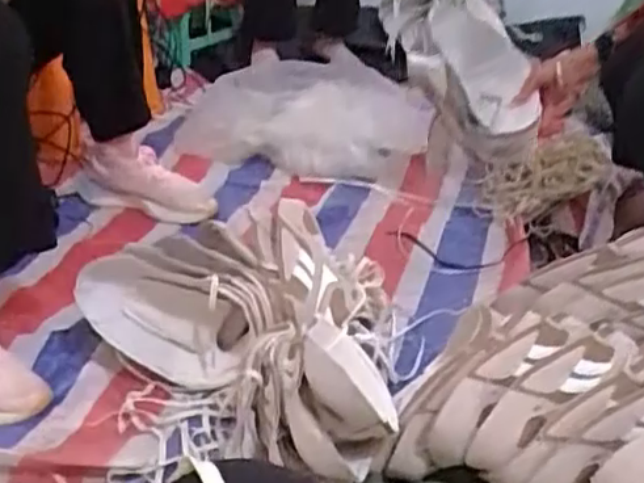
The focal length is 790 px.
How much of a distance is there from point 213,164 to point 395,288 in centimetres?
61.2

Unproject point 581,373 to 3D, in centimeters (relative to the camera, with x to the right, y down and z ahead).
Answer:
(28.2, 14.3, 87.6)

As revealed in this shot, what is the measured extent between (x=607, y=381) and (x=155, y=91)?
1689mm

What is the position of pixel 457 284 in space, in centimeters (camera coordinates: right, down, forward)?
(22.4, 7.1, 132.7)

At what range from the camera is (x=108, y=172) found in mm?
1518

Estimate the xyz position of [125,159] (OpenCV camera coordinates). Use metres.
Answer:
(-0.370, -0.154, 1.479)

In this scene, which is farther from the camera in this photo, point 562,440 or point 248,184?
point 248,184

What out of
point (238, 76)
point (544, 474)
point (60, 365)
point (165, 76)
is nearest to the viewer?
point (544, 474)

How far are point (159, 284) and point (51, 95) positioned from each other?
0.748m

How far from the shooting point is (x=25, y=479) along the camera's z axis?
0.910m

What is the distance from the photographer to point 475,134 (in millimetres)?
1338

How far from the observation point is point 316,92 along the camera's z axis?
64.76 inches

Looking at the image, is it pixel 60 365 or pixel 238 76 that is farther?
pixel 238 76

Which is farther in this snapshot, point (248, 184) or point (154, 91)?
point (154, 91)

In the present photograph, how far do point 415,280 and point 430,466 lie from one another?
0.478 meters

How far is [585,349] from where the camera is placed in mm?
888

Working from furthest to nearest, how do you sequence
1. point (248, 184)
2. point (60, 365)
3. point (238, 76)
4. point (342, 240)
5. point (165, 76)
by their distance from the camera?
1. point (165, 76)
2. point (238, 76)
3. point (248, 184)
4. point (342, 240)
5. point (60, 365)

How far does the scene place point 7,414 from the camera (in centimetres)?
98.2

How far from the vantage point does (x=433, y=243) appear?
1416 millimetres

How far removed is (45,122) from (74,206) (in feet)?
0.628

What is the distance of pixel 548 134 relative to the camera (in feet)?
5.243

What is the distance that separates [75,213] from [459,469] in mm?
1026

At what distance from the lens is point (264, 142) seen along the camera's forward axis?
5.501 feet
